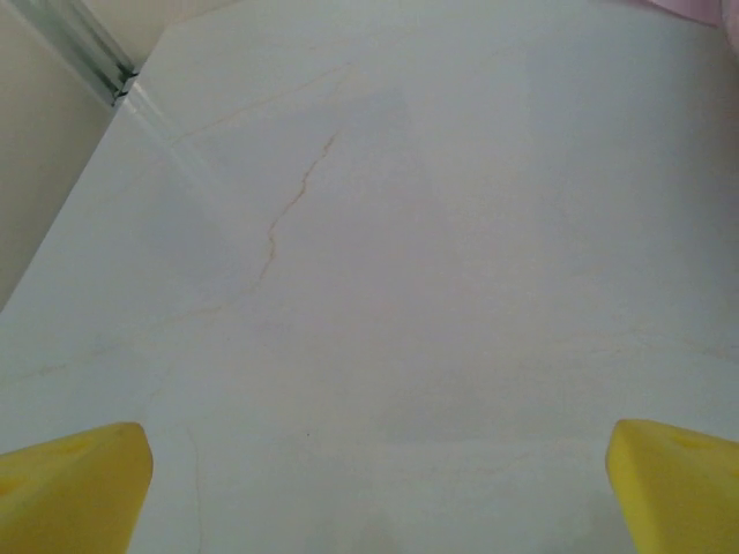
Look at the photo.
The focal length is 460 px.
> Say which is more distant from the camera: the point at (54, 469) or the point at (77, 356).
the point at (77, 356)
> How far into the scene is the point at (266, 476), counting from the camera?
15.9 centimeters
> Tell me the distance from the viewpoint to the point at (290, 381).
17.6 centimeters
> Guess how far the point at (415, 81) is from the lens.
24.8 centimeters
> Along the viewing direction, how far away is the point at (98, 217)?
28.7 centimeters
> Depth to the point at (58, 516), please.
6.9 centimeters
